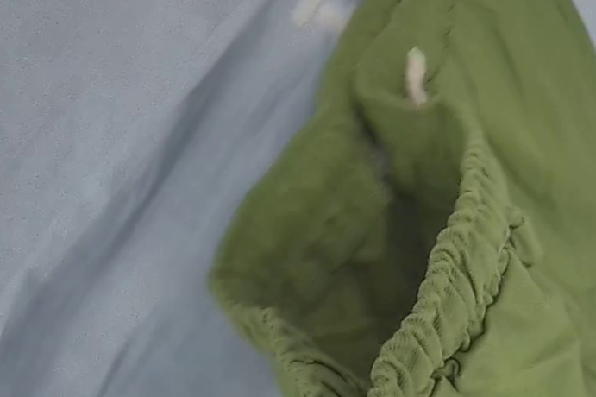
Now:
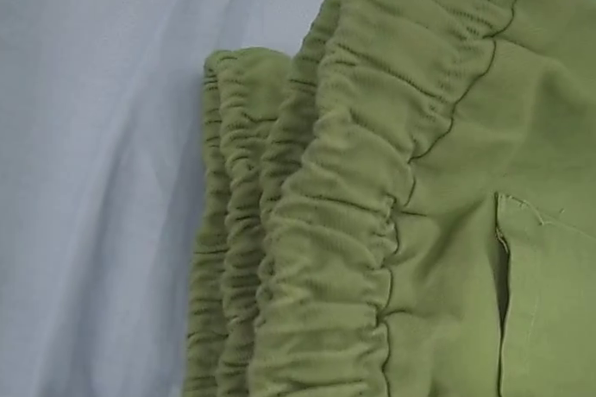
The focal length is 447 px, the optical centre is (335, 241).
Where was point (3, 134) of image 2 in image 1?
out of view
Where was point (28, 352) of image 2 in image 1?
out of view
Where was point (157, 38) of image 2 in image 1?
out of view
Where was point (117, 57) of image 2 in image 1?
out of view
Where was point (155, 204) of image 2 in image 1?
out of view
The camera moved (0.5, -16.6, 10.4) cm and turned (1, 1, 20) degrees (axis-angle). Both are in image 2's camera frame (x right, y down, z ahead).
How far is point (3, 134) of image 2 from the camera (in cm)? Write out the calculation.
Match in image 1: out of view, so can't triangulate
Estimated depth ≈ 7.8 cm
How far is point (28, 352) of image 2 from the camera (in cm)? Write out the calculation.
Match in image 1: out of view, so can't triangulate
Estimated depth ≈ 7.4 cm
